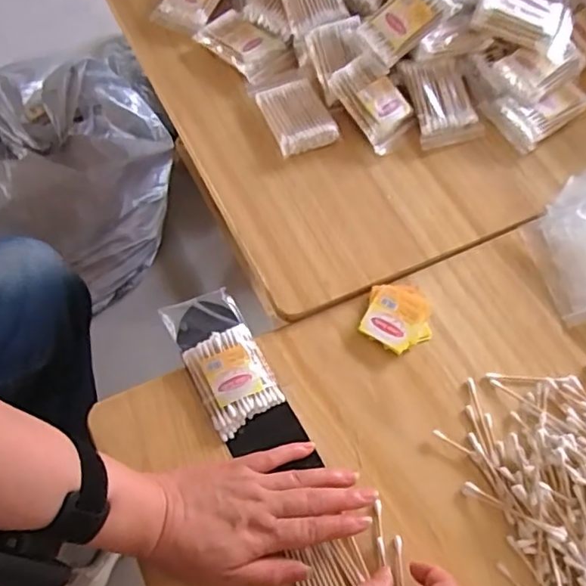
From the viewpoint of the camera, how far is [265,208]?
0.571 m

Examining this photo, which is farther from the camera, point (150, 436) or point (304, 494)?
point (150, 436)

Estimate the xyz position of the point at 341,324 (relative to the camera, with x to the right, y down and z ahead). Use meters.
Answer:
(0.040, 0.028, 0.513)

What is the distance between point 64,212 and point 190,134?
0.405 m

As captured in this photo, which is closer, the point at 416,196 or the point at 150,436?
the point at 150,436

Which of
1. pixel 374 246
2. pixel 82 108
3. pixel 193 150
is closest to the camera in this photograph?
pixel 374 246

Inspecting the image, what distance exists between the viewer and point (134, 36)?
2.188ft

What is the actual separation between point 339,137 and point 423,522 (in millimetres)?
361

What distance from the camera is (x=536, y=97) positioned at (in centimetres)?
61.6

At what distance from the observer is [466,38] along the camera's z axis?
0.625 m

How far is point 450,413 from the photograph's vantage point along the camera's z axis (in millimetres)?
483

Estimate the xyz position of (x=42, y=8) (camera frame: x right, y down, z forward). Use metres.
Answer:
(-0.639, -0.715, 1.531)

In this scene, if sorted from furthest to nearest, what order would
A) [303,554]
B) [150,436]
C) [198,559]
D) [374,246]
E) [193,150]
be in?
[193,150]
[374,246]
[150,436]
[303,554]
[198,559]

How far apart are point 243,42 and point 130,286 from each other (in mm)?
569

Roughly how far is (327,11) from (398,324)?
34.1cm

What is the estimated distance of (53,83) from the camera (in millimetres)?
966

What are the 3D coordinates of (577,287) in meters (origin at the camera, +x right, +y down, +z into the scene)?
(0.241, -0.001, 0.543)

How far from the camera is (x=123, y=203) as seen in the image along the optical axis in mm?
1035

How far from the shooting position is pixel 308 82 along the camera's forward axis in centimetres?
62.5

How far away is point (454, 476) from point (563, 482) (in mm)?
76

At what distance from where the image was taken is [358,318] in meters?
0.515

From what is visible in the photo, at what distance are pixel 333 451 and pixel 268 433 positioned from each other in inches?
2.11

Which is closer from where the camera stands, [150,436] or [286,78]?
[150,436]
